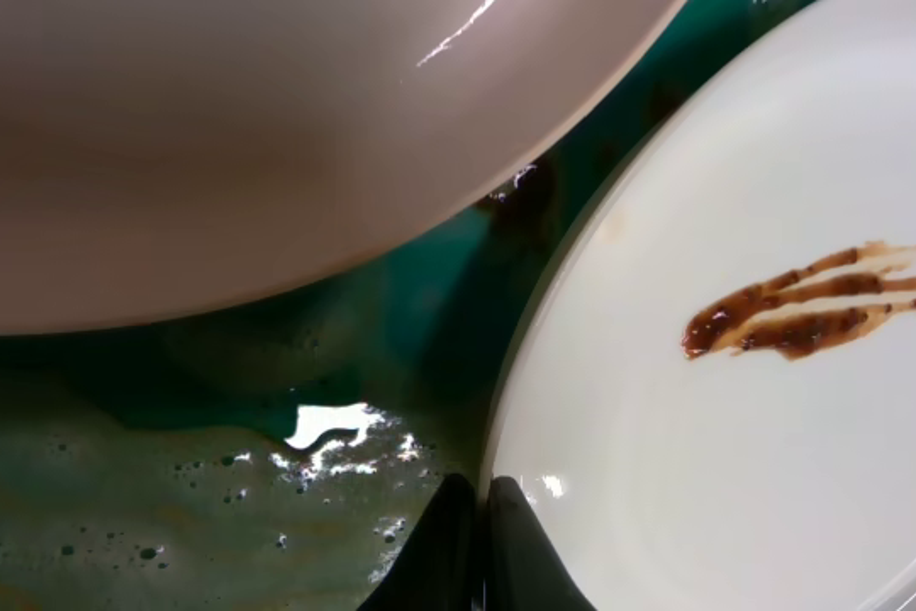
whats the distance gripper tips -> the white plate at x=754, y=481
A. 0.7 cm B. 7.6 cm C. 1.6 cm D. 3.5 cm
B. 7.6 cm
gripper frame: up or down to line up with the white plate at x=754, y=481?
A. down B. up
A. down
